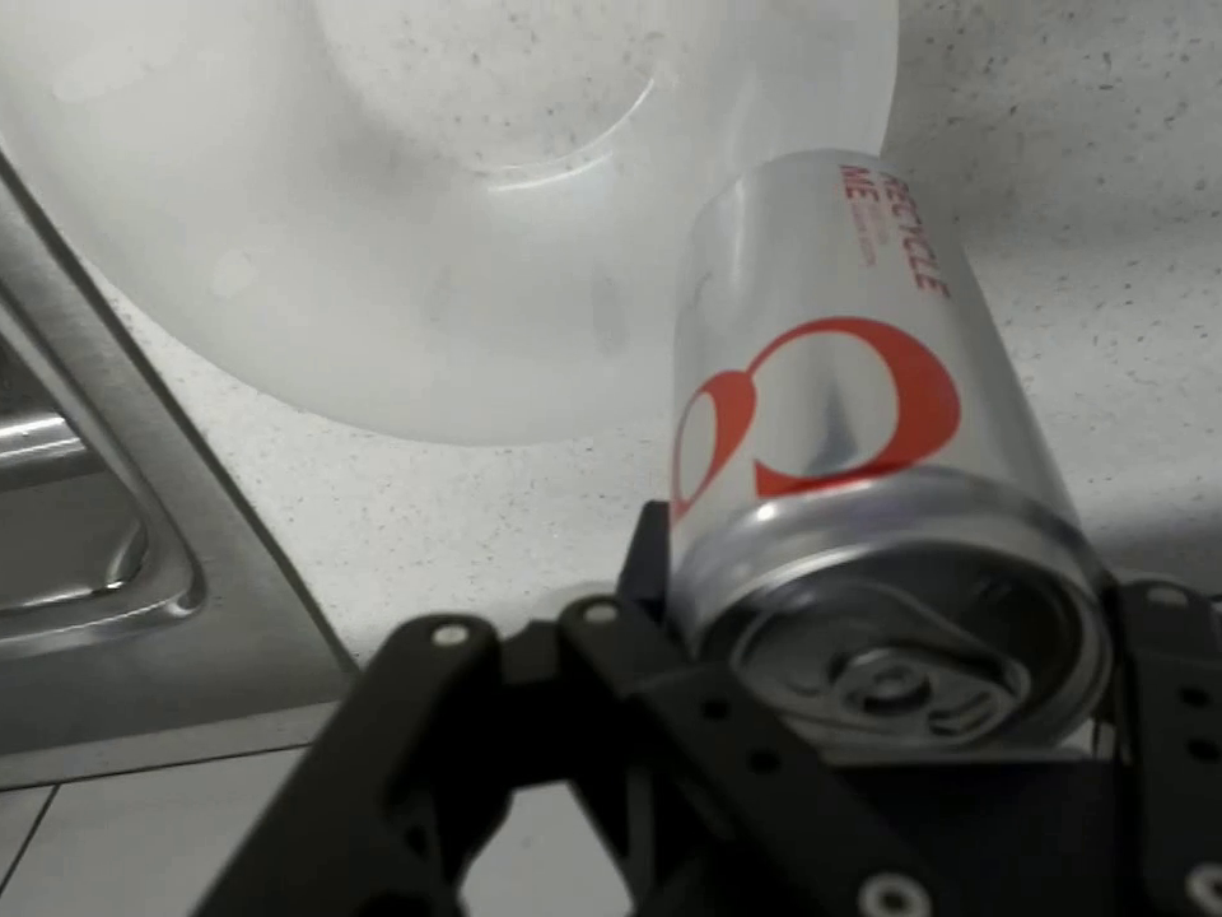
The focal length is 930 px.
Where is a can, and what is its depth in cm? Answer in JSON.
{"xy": [889, 581], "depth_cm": 11.9}
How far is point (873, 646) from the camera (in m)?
0.126
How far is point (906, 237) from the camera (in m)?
0.164
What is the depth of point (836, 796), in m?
0.080
